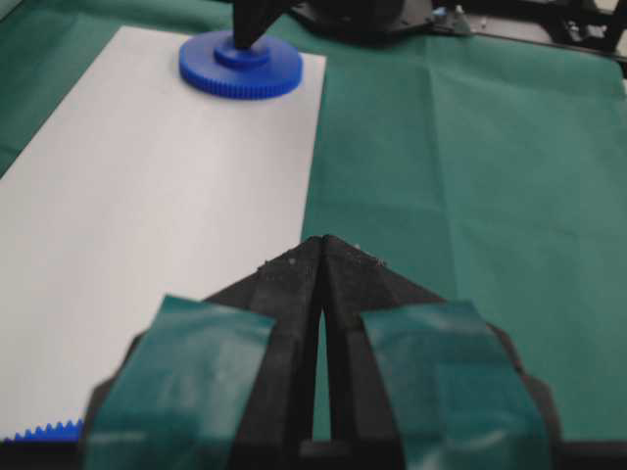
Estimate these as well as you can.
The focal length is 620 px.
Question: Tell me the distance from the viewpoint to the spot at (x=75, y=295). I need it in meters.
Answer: 0.369 m

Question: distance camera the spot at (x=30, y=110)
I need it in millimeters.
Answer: 533 mm

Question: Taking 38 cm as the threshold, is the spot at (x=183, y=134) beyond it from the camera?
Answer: yes

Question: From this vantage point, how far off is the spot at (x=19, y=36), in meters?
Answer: 0.641 m

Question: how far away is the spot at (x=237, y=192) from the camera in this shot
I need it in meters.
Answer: 0.471 m

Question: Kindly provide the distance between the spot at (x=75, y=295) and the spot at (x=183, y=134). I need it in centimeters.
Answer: 20.0 cm

